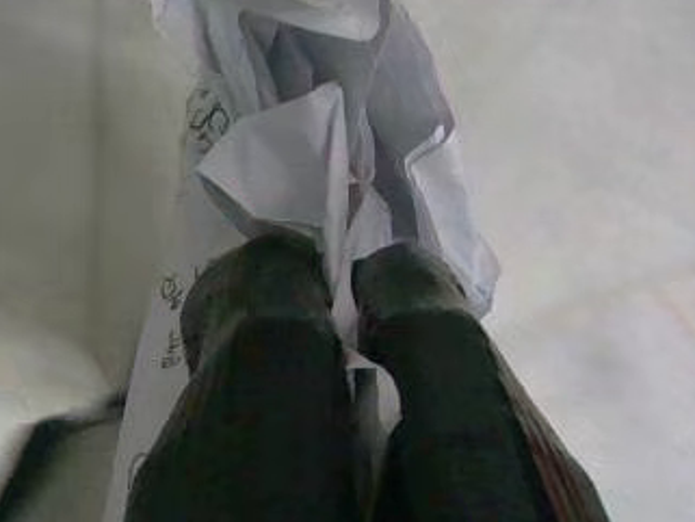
If you measured from the camera, would the spot at (535,447) or the spot at (585,282) be closer?

the spot at (535,447)

I want the one farther from the camera, the spot at (83,20) or the spot at (319,267).

the spot at (83,20)

Please estimate how far the spot at (83,20) lies from the spot at (345,57).

55.0 centimetres

With the spot at (50,18) as zero, what's the depth of the spot at (678,399)?

10.3 centimetres

